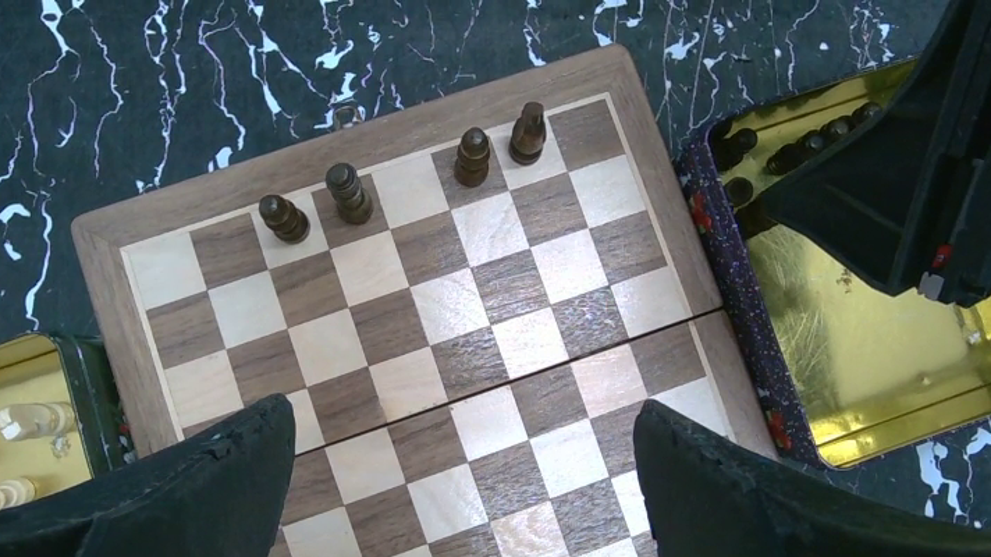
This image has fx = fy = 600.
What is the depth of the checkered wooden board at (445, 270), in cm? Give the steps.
Actual span: about 25.0 cm
Edges: (158, 368), (650, 202)
Span in the image = sqrt((650 - 158)^2 + (368 - 202)^2) = 519 px
Depth = focal length * actual span / span in the image = 600 * 25.0 / 519 = 28.9 cm
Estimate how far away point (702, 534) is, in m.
0.10
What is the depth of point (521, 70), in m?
0.33
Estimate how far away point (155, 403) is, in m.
0.28
